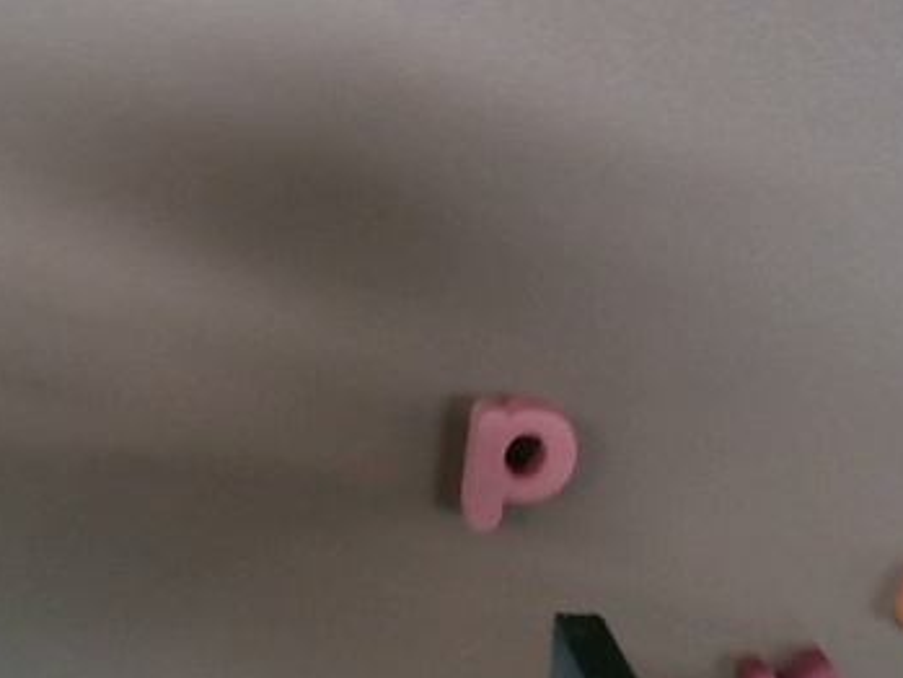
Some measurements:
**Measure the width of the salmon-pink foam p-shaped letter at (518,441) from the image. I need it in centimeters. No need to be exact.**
Roughly 3 centimetres.

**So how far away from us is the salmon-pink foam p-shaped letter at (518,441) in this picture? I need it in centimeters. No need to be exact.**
Roughly 25 centimetres.

